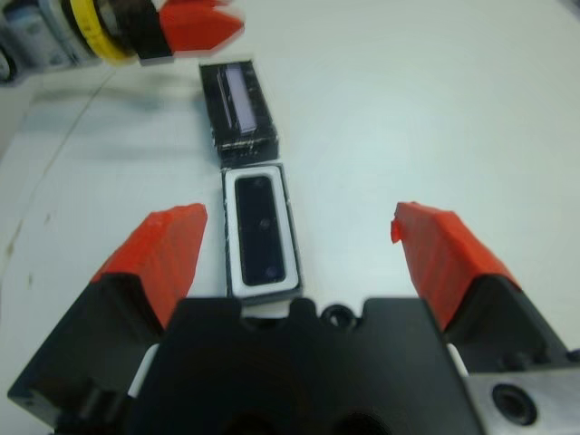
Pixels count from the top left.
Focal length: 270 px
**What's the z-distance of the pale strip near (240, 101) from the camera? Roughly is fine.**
The photo places the pale strip near (240, 101) at a depth of 0.25 m.

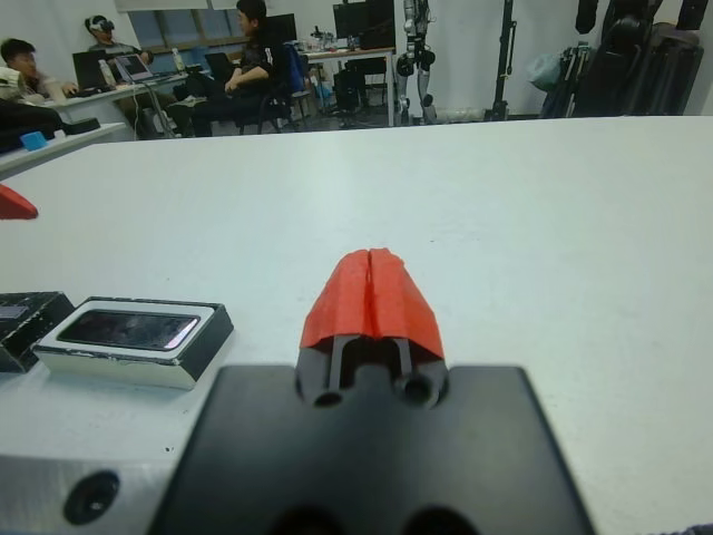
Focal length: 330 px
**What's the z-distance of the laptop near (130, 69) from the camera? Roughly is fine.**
The photo places the laptop near (130, 69) at a depth of 2.44 m.

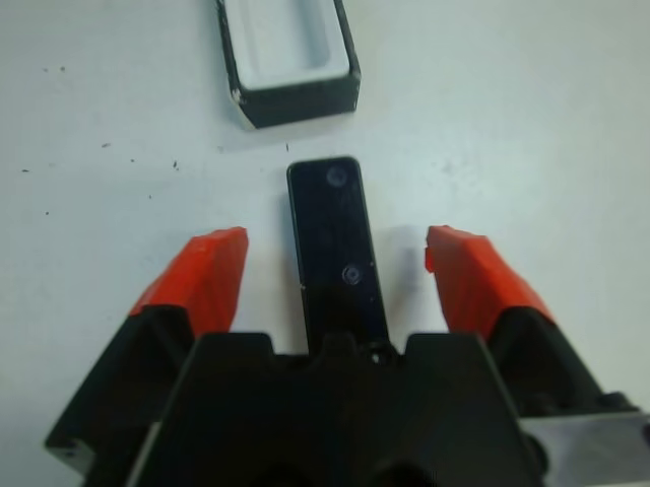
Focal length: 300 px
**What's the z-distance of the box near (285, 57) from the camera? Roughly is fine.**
The photo places the box near (285, 57) at a depth of 0.11 m.

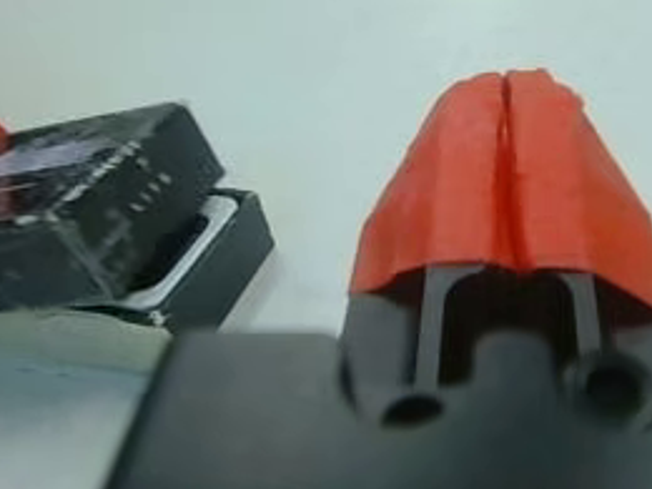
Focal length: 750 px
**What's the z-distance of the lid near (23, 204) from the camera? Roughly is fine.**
The photo places the lid near (23, 204) at a depth of 0.19 m.

